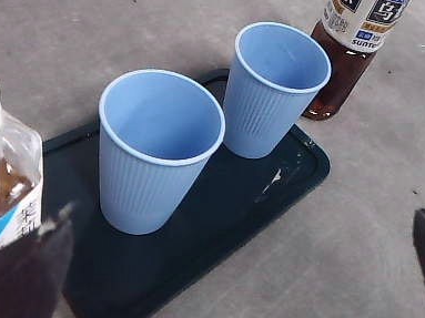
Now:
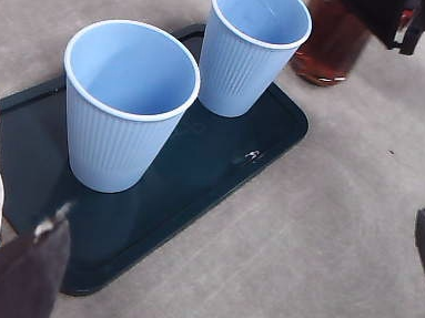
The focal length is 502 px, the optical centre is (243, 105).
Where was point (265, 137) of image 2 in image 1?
[288, 178]
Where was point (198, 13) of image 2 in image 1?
[221, 58]
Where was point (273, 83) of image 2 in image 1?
[295, 125]
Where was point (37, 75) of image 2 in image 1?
[70, 121]
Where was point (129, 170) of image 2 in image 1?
[157, 212]
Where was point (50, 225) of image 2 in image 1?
on the gripper
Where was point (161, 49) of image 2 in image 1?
[188, 96]
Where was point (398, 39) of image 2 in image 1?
moved
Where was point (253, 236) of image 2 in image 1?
[278, 278]
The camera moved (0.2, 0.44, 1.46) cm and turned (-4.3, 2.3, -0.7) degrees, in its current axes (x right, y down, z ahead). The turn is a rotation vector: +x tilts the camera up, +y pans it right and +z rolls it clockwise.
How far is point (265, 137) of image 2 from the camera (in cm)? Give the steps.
Match in image 1: (288, 178)
Lens distortion: small
Without the rotation = (288, 178) rotated by (4.3, -2.3, 0.7) degrees = (267, 140)
Shift in y = 140 - 137 = 3 px, too small to triangulate
Depth ~ 46.4 cm
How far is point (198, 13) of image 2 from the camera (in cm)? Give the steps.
Match in image 1: (221, 58)
Lens distortion: small
Without the rotation = (221, 58) rotated by (4.3, -2.3, 0.7) degrees = (201, 19)
Shift in y = 19 - 13 = 6 px, too small to triangulate
Depth ~ 54.5 cm
